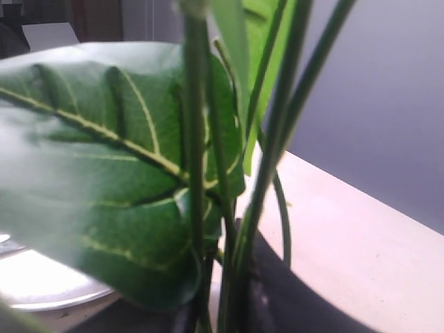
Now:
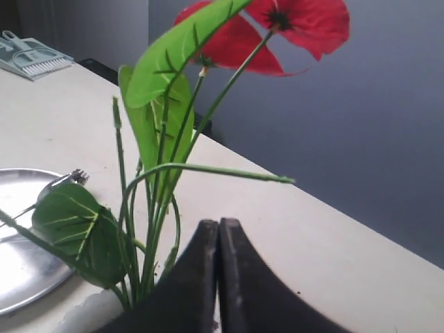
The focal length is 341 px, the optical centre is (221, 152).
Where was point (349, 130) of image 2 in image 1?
out of view
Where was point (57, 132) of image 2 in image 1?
hidden
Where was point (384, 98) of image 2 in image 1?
out of view
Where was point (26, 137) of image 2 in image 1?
hidden
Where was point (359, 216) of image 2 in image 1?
out of view
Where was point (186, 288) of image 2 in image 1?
on the gripper
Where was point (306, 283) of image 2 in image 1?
out of view
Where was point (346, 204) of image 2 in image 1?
out of view
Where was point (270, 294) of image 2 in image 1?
on the gripper
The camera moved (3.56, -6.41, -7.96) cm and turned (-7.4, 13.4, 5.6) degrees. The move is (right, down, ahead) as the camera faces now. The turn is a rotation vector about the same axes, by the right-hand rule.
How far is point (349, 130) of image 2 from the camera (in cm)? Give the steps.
Match in image 1: out of view, so can't triangulate
Depth by eye: about 74.8 cm
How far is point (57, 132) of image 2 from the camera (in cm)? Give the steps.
Match in image 1: hidden, so can't triangulate
Depth by eye: about 55.2 cm
